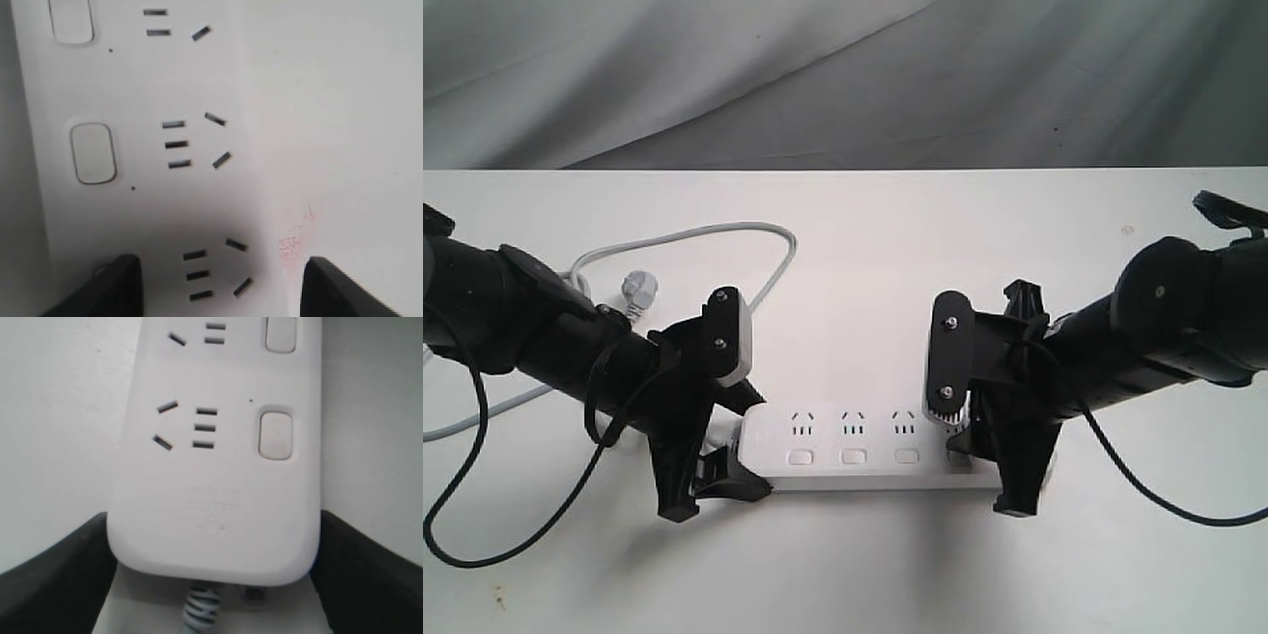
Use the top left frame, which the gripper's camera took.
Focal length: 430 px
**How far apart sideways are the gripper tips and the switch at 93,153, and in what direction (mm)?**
Left: 36 millimeters

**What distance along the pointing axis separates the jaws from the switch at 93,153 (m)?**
Approx. 0.019 meters

